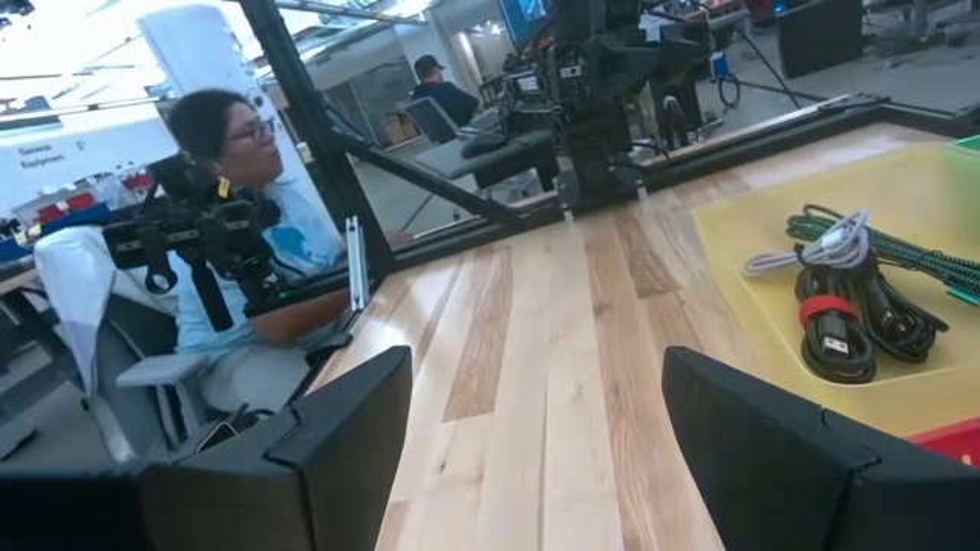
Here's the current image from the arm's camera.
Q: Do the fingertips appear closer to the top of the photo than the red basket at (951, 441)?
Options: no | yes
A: yes
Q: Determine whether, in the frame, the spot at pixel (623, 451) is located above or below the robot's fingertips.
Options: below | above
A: below
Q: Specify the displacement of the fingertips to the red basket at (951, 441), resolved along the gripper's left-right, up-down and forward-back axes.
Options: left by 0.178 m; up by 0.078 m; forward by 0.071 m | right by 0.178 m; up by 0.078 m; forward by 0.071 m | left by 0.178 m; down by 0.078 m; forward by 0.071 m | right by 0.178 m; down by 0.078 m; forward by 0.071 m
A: right by 0.178 m; down by 0.078 m; forward by 0.071 m
